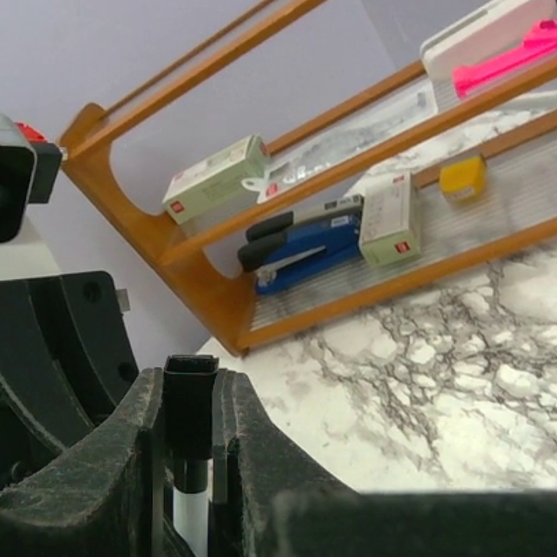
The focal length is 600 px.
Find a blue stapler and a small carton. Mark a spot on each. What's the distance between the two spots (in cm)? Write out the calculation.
Blue stapler: at (293, 252), depth ≈ 69.3 cm
Small carton: at (204, 186), depth ≈ 61.2 cm
Gap in the image plane ≈ 11.7 cm
Depth gap = 69.3 - 61.2 = 8.1 cm
Straight-line distance = √(gap in the image plane² + depth gap²) = √(11.7² + 8.1²) = 14.2 cm
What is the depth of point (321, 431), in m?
0.537
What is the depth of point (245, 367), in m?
0.674
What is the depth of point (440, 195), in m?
0.655
